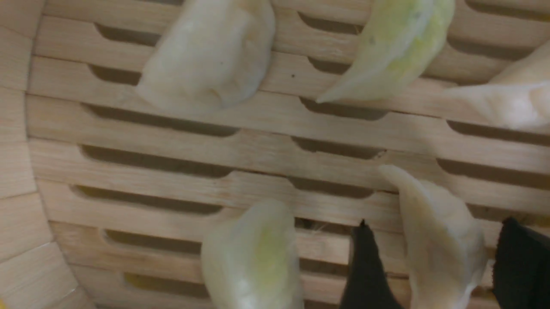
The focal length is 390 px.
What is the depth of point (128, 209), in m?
0.136
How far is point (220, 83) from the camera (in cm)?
12.4
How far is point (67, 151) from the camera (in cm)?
13.4
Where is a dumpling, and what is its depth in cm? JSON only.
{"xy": [205, 69], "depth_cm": 11.8}
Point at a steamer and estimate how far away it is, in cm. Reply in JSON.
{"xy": [125, 177], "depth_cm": 13.5}
